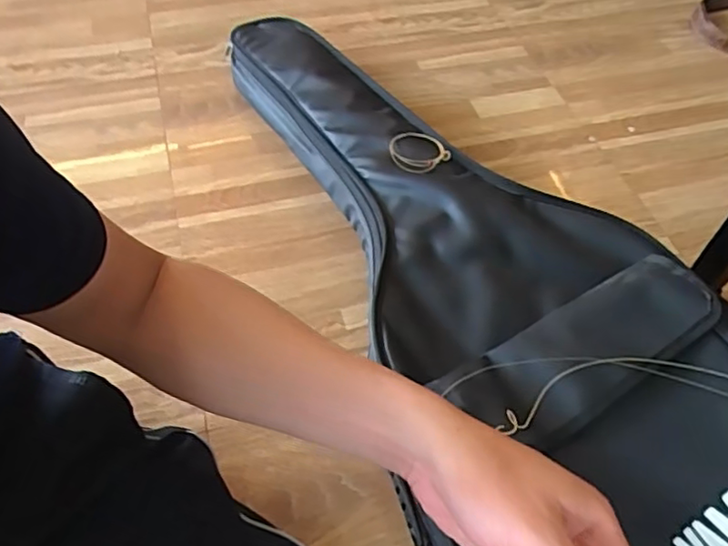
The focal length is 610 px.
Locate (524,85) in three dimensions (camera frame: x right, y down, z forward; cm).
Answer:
(25.8, -30.0, 97.9)

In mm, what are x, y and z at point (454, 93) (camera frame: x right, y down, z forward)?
(143, -283, 959)

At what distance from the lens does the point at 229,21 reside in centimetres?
104.1

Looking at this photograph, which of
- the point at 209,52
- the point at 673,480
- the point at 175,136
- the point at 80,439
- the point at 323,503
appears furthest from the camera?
the point at 209,52

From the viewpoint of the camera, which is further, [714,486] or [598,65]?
[598,65]

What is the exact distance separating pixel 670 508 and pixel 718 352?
14.7cm

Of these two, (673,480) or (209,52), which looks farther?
(209,52)

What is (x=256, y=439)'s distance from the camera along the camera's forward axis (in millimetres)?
601

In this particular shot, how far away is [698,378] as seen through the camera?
0.51 metres

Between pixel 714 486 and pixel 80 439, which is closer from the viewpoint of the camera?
pixel 80 439

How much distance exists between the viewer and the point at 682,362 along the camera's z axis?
519 mm

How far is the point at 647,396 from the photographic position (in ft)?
1.67

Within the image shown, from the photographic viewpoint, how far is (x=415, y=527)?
493 millimetres

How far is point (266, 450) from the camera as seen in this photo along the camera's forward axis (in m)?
0.59

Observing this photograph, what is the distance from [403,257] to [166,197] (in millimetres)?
359

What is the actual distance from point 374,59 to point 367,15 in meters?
0.12

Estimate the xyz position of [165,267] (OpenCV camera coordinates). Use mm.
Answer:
(-134, -4, 411)

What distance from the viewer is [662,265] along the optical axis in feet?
1.87

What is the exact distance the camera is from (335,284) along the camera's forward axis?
71.8 centimetres

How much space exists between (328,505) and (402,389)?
28.6 cm

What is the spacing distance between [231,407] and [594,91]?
0.83 metres

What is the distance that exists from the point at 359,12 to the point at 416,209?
59.4 centimetres

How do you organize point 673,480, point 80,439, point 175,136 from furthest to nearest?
1. point 175,136
2. point 673,480
3. point 80,439
